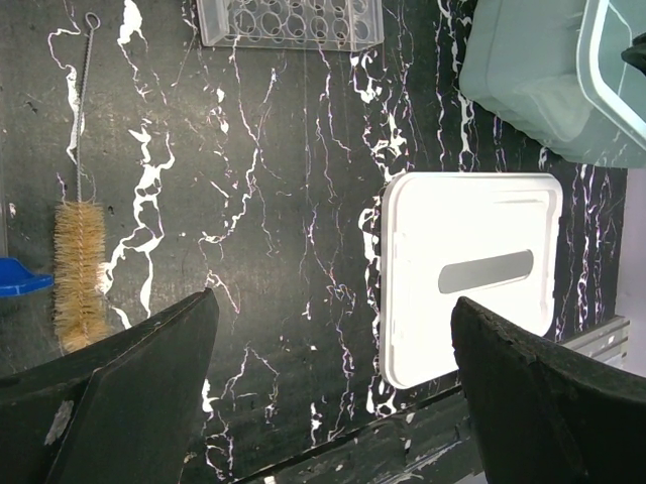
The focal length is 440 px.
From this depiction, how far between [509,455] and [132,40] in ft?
0.98

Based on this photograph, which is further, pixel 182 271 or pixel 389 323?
pixel 389 323

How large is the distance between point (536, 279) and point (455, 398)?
0.589 ft

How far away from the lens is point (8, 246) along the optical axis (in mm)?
255

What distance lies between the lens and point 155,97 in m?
0.29

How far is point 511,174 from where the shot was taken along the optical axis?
1.604ft

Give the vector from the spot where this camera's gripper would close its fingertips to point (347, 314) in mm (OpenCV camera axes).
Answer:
(20, 47, 248)

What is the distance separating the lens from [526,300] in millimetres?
530

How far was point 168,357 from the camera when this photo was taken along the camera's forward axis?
0.354 ft

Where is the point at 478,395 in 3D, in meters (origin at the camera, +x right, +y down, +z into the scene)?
(0.042, 0.041, 0.115)

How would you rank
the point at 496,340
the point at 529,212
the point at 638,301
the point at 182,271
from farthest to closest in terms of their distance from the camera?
1. the point at 638,301
2. the point at 529,212
3. the point at 182,271
4. the point at 496,340

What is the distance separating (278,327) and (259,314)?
0.070ft

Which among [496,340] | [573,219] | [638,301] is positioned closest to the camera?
[496,340]

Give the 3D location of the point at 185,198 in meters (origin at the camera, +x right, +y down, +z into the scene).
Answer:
(-0.095, -0.030, 0.306)

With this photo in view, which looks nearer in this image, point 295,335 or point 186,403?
point 186,403

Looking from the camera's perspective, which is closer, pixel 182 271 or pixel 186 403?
pixel 186 403

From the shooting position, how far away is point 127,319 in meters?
0.29

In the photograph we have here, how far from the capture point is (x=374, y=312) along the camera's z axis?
415mm

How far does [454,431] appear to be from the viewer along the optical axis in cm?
51.0

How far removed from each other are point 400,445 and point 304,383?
0.518ft

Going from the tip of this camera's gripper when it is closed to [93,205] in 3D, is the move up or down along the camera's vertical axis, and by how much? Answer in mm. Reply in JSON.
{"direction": "up", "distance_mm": 41}

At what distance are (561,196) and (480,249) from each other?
0.539ft

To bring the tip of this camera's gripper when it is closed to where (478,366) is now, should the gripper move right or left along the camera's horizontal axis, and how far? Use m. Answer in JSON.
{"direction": "right", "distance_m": 0.039}

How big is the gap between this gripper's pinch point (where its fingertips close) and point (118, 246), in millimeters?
193

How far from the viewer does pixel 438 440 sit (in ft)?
1.63

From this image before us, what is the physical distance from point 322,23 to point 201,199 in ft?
0.55

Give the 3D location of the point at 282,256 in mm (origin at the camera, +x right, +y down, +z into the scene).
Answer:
(-32, 12, 354)
